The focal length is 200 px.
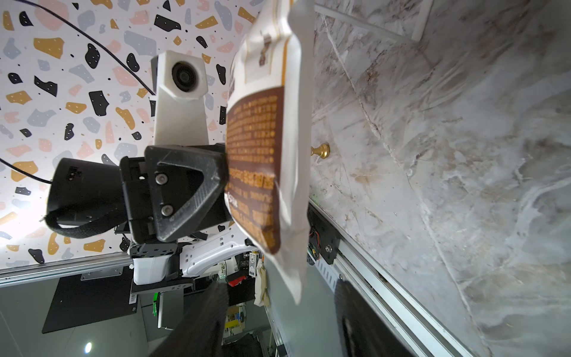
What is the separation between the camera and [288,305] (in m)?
0.608

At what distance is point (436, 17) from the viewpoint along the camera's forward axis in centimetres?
21.8

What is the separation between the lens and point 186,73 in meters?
0.161

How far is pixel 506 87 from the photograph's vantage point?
0.559ft

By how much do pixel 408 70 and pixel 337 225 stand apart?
0.256m

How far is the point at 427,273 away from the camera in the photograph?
0.234 metres

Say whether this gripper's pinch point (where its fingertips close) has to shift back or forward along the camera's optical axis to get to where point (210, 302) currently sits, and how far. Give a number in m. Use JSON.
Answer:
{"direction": "back", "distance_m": 0.017}

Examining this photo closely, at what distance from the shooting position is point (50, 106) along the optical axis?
48.3 centimetres

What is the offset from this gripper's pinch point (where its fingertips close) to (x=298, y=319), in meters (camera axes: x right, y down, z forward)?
(0.046, 0.316, 0.456)

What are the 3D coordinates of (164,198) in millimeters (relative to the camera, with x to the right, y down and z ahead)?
(-79, 13, 136)

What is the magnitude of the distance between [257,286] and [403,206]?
0.753 metres

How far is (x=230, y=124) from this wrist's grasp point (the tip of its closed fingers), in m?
0.079

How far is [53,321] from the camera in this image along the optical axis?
0.612 metres

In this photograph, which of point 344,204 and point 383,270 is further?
point 344,204

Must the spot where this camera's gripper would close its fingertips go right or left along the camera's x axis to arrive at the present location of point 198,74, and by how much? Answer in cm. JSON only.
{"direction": "left", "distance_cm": 6.9}

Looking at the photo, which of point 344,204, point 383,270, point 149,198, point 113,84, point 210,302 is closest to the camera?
point 210,302

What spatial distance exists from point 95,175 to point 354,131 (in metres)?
0.341

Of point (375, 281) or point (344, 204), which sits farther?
point (344, 204)

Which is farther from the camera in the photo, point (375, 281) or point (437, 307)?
point (375, 281)

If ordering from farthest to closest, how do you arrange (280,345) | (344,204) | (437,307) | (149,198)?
(280,345)
(344,204)
(437,307)
(149,198)

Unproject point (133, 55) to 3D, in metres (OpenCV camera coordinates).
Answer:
(-0.373, -0.287, 0.504)

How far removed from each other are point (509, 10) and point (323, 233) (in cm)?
35.5

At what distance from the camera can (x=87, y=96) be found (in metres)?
0.500

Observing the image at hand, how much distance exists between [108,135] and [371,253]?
0.685 meters

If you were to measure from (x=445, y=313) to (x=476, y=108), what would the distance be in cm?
20.2

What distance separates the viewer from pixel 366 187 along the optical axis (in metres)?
0.316

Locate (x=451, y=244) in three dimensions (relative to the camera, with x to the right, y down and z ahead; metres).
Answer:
(0.180, 0.066, 0.211)
